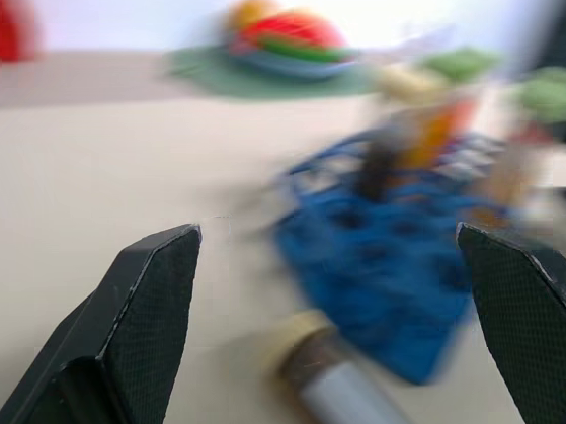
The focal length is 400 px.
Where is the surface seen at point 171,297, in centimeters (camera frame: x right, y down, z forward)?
(-2.3, 1.7, 8.3)

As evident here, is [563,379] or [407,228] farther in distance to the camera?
[407,228]

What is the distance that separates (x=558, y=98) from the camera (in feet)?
0.72

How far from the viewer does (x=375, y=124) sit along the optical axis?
0.22 m

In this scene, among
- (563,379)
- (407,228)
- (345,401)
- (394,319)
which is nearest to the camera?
(563,379)

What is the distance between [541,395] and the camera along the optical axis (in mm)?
69

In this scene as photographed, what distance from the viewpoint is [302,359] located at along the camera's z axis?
16.7 centimetres

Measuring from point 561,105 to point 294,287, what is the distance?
0.18 metres

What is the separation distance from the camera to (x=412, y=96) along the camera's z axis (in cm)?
20.1

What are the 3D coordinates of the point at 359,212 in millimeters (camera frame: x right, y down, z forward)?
(45, 0, 234)

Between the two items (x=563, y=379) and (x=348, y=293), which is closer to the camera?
(x=563, y=379)

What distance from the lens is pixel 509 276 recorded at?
0.08 meters

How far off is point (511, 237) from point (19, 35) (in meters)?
0.56

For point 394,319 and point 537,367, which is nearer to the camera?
point 537,367

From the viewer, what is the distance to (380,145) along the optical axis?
0.22 metres

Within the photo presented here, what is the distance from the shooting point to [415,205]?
0.25 m

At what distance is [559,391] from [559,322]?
11 millimetres

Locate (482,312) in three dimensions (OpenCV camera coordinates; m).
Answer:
(0.046, 0.023, 0.091)

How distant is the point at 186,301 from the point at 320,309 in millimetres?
136

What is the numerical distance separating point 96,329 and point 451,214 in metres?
0.23

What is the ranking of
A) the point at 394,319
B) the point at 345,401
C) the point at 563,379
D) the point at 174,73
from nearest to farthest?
the point at 563,379
the point at 345,401
the point at 394,319
the point at 174,73

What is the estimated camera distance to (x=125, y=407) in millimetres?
63

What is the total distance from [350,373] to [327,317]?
0.176ft
